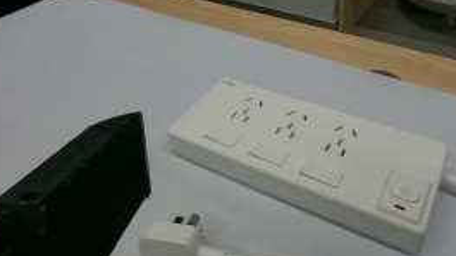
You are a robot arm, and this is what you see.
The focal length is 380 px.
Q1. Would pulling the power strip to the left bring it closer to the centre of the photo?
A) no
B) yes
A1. B) yes

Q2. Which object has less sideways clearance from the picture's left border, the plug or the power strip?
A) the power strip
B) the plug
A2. B) the plug

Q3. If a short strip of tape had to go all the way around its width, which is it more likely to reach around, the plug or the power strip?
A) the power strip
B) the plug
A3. B) the plug

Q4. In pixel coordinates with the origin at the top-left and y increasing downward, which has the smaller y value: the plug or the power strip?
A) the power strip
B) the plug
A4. A) the power strip

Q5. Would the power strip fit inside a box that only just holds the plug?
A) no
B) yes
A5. A) no

